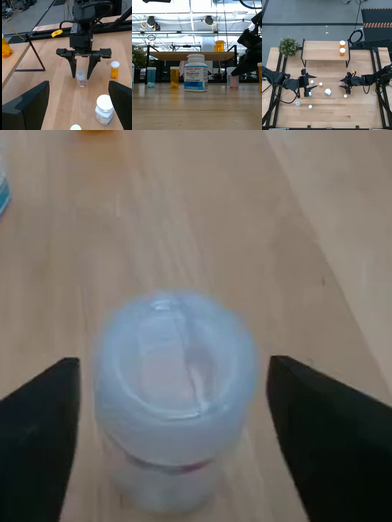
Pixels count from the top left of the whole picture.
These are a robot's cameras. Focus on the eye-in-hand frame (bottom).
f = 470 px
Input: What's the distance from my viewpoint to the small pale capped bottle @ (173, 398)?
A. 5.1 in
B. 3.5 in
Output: B. 3.5 in
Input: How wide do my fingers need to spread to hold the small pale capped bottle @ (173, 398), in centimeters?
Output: 3.1 cm
